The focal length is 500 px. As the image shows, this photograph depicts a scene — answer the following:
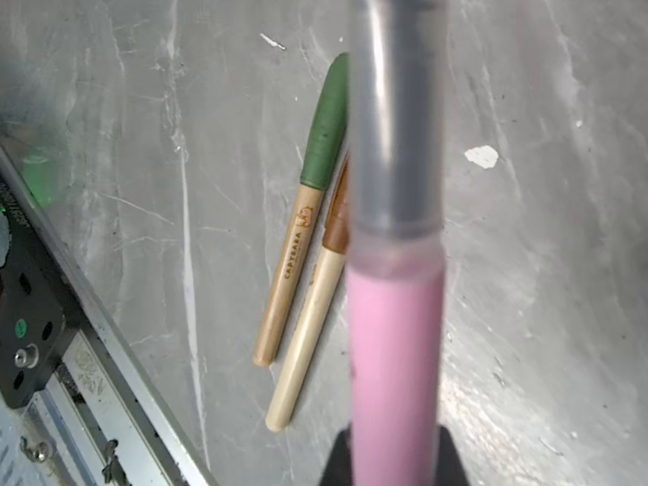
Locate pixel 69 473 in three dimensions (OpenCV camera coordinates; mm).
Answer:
(-135, 114, 313)

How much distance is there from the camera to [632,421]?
16.4cm

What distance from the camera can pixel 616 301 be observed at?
0.544 ft

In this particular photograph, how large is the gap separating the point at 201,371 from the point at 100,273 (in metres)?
0.093

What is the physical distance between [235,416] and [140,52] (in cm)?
20.2

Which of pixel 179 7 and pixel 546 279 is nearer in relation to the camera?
pixel 546 279

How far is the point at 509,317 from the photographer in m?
0.186

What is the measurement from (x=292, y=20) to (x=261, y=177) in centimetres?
7.6

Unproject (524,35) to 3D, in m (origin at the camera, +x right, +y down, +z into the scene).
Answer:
(0.080, -0.077, 0.181)

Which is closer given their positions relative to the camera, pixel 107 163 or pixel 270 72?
pixel 270 72

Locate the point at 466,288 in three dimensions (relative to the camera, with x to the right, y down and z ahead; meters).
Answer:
(0.058, 0.016, 0.195)

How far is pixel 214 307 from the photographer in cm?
26.7

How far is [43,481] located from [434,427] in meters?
0.316

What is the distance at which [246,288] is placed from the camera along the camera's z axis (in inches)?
10.05

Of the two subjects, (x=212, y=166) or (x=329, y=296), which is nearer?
(x=329, y=296)

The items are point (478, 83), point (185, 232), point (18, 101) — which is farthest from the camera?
point (18, 101)

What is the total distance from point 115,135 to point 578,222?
26.4 cm

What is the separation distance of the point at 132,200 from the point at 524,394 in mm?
229

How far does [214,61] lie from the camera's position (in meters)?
0.271

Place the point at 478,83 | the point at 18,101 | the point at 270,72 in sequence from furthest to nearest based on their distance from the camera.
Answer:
the point at 18,101 → the point at 270,72 → the point at 478,83

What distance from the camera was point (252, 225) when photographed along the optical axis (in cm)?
25.4

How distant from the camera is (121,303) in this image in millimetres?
304

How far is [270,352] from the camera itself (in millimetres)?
240
